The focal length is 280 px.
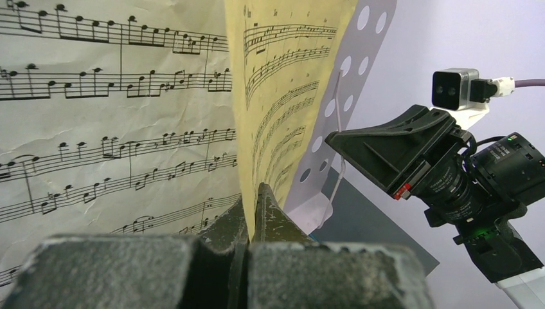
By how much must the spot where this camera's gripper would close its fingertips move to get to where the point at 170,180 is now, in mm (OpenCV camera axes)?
(-52, -4, 9)

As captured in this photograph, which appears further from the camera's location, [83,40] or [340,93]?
[340,93]

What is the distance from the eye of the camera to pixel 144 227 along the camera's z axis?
0.526ft

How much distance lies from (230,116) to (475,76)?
0.28 metres

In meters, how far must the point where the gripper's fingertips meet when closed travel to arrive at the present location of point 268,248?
0.12

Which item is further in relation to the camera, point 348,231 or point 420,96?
point 420,96

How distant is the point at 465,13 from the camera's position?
0.64m

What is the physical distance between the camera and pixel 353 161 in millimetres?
288

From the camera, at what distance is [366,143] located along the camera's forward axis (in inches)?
11.19

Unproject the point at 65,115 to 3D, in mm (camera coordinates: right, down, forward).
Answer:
(-78, -15, 105)

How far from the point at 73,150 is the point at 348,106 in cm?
27.8

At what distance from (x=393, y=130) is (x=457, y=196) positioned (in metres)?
0.11

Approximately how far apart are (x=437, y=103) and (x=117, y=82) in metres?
0.34

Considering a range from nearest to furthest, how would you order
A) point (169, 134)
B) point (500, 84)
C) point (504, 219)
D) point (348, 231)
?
point (169, 134) < point (500, 84) < point (504, 219) < point (348, 231)

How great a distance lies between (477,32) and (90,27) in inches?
31.21

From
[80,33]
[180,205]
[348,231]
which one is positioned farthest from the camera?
[348,231]

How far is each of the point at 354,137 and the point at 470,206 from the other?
0.16 m

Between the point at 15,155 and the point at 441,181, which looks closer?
the point at 15,155

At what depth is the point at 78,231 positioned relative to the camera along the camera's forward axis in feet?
0.43

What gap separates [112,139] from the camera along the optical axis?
4.83 inches

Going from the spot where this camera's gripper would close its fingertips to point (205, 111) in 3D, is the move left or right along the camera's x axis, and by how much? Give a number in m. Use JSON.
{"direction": "left", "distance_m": 0.030}

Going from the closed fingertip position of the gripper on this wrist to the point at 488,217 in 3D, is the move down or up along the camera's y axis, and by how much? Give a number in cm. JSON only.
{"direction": "down", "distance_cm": 5.2}

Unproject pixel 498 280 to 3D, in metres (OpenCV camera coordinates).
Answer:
(0.272, 0.149, 0.329)

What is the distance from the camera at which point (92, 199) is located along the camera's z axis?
0.425 feet

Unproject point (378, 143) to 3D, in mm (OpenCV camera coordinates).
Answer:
(110, -13, 285)

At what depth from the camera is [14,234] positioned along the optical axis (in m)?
0.11

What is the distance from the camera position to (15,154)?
99 millimetres
